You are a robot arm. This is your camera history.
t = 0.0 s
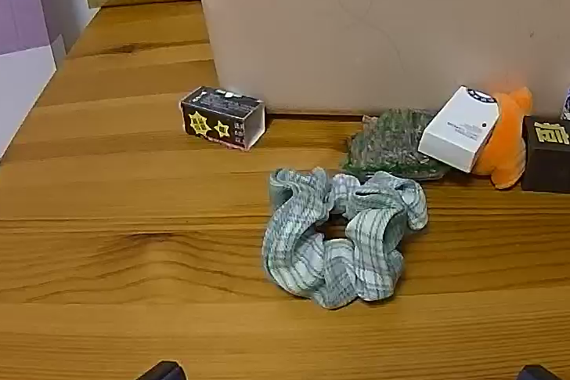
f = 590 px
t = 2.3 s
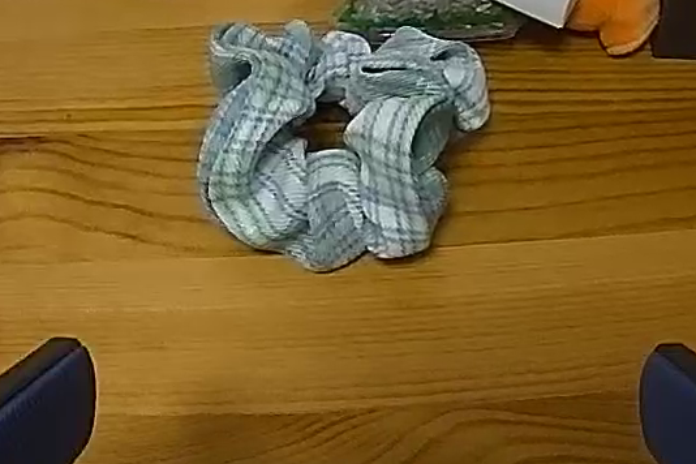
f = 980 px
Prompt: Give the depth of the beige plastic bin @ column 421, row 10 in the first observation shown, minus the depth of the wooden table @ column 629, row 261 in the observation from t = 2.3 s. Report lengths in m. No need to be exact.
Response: 0.05 metres

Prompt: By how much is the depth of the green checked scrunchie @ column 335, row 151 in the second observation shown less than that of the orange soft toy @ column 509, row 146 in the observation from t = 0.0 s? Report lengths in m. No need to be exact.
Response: 0.07 metres

